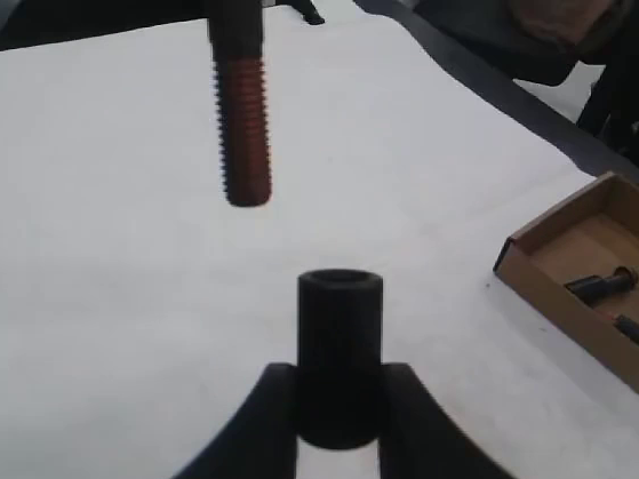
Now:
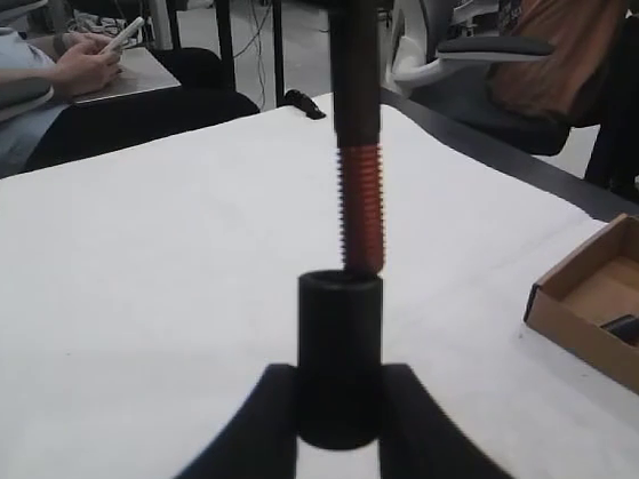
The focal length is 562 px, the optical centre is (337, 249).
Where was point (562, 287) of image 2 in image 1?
[537, 240]
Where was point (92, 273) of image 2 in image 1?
[62, 173]
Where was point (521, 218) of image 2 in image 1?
[509, 162]
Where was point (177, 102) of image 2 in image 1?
out of view
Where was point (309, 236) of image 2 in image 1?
[291, 157]
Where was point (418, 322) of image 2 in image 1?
[390, 261]
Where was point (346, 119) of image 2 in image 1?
moved
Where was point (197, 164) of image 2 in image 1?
[181, 62]
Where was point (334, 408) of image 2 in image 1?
moved
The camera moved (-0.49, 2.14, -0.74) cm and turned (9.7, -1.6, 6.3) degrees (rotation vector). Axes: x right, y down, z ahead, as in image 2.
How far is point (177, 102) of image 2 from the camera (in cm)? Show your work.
In image 1: out of view, so can't triangulate
Estimated depth ≈ 113.4 cm
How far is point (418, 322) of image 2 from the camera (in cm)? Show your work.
In image 1: (390, 261)
Lens distortion: small
With the camera's turn undone = (390, 261) rotated by (-9.7, 1.6, -6.3) degrees = (413, 351)
Disparity in y = 351 - 322 = 29 px
Pixels from centre = 351 - 249 = 102 px
Depth = (focal length × move down - pixels from centre × move ahead) / disparity = (562 × 2.14 - 102 × (-0.74)) / 29 = (1202.68 - (-75.48)) / 29 = 1278.16 / 29 = 44.1 cm
